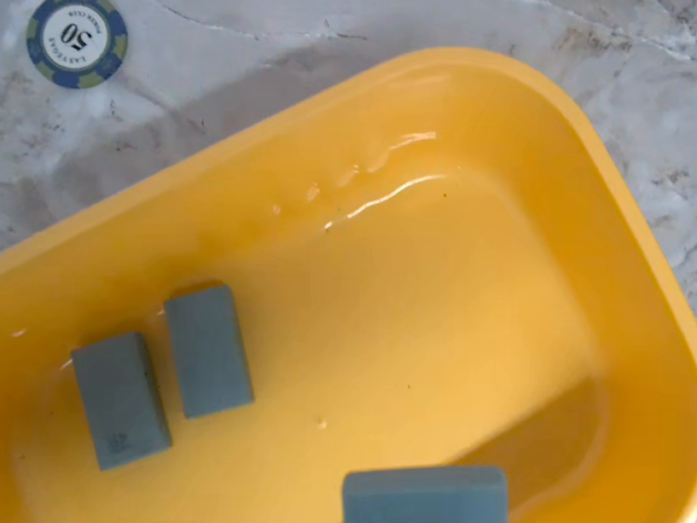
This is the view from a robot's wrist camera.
I'm curious how wide the grey eraser seen at (109, 365) is. No need to be exact. Tell me briefly.
Answer:
Best guess: 27 mm.
What is the depth value of the grey eraser seen at (109, 365)? No need to be exact. Tell me briefly.
Answer:
I'd say 213 mm.
Give an estimate of the overall length of the grey eraser seen at (109, 365). No need to be exact. Tell me briefly.
Answer:
It measures roughly 43 mm.
